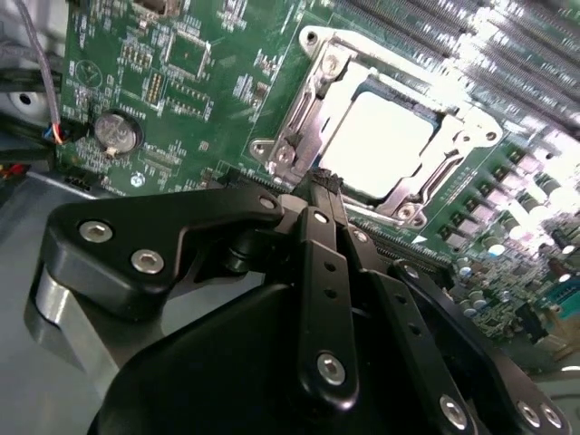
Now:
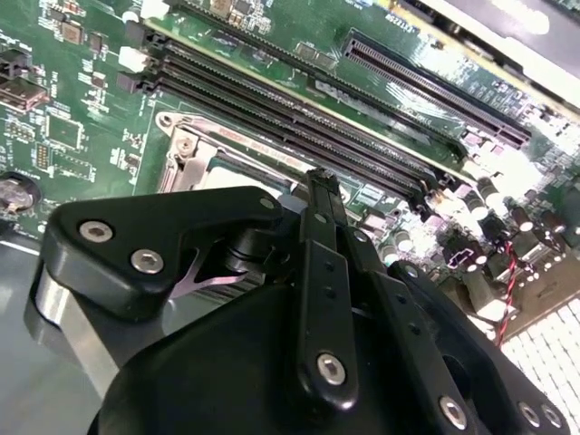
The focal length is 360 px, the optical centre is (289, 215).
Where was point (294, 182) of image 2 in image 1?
[446, 115]
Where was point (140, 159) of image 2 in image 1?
[269, 89]
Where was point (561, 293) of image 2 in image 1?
out of view
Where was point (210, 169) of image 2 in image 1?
[356, 96]
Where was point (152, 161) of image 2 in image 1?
[282, 91]
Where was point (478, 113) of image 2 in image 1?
out of view
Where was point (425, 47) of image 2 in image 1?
out of view
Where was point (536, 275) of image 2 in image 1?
out of view
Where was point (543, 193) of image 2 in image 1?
out of view
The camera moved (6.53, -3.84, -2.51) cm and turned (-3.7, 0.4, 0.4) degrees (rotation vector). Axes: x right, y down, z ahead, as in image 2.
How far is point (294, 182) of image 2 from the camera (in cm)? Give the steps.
In image 1: (446, 115)
Lens distortion: small
Without the rotation = (446, 115) rotated by (3.7, -0.4, -0.4) degrees = (445, 89)
Disparity in x = 445 − 294 = 151 px
Pixels from centre = 445 − 289 = 156 px
Depth = (focal length × move right − pixels from centre × move ahead) / disparity = (360 × 6.53 − 156 × (-2.51)) / 151 = (2350.8 − (-391.56)) / 151 = 2742.36 / 151 = 18.2 cm
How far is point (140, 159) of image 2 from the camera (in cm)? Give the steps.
In image 1: (269, 89)
Lens distortion: small
Without the rotation = (269, 89) rotated by (3.7, -0.4, -0.4) degrees = (265, 62)
Disparity in x = 265 − 140 = 125 px
Pixels from centre = 265 − 289 = -24 px
Depth = (focal length × move right − pixels from centre × move ahead) / disparity = (360 × 6.53 − (-24) × (-2.51)) / 125 = (2350.8 − 60.24) / 125 = 2290.56 / 125 = 18.3 cm
